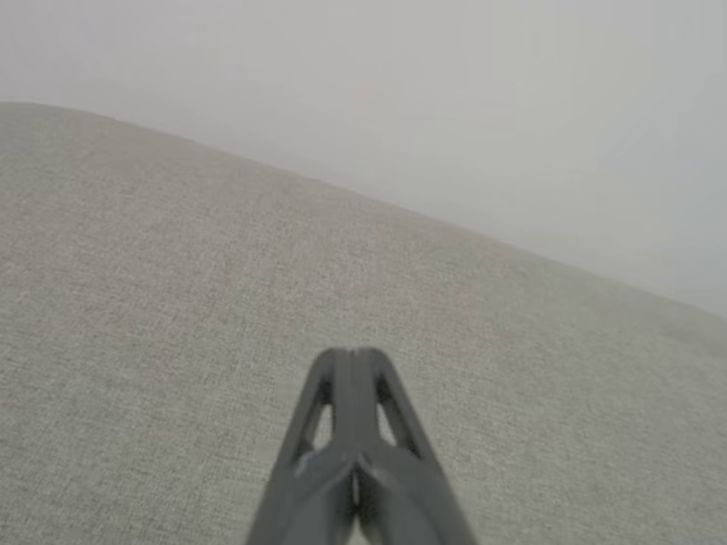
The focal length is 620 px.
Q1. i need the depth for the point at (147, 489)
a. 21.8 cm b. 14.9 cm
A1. a.

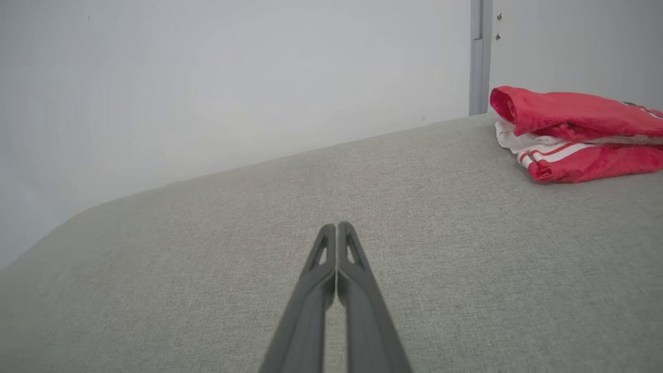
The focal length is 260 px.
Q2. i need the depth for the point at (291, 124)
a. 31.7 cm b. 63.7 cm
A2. b.

